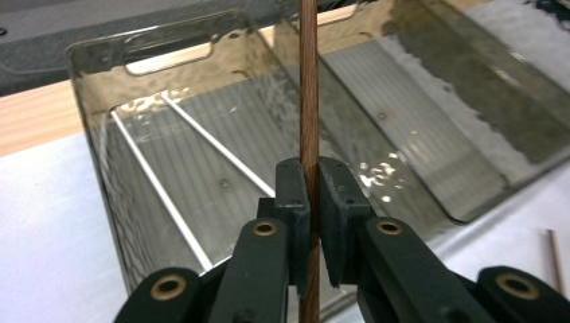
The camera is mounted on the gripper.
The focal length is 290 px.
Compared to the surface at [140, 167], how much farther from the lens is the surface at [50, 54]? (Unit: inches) 35.7
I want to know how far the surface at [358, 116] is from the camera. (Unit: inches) 9.3
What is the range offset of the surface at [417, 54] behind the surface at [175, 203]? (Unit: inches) 3.6
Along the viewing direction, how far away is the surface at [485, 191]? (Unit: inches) 11.4
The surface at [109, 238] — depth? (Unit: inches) 9.2
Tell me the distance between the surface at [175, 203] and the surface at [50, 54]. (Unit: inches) 52.7
